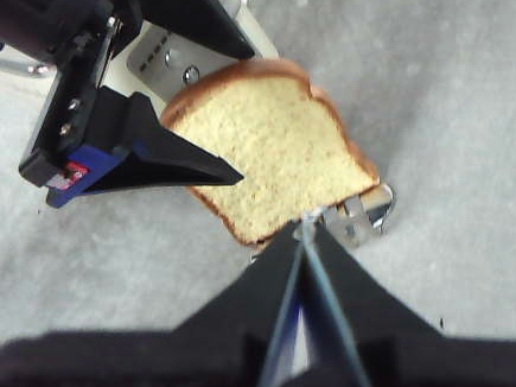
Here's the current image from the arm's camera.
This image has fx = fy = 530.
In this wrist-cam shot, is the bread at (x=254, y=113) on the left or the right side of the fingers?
Left.
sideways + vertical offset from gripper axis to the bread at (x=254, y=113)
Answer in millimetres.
Left 33 millimetres, down 32 millimetres.
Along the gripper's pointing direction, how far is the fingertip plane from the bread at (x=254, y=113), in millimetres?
About 176 millimetres.
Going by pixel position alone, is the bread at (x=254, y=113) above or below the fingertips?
Above.
